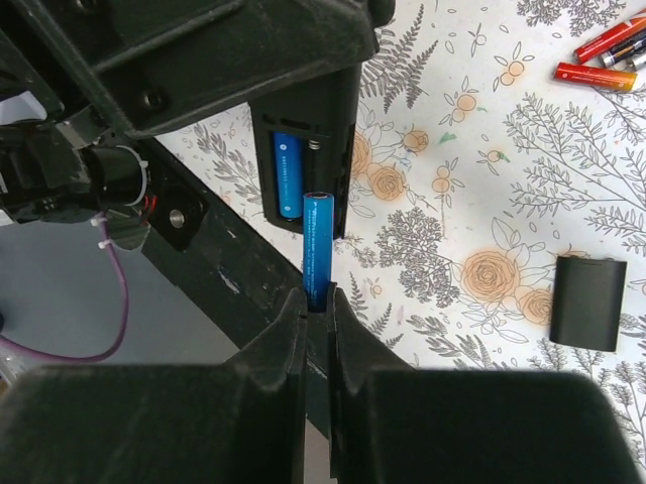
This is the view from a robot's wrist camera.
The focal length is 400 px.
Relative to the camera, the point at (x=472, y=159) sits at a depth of 29 cm.
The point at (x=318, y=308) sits 14 cm from the camera.
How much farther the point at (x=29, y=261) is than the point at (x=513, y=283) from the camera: 30 cm.
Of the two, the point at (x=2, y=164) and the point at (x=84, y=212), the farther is the point at (x=84, y=212).
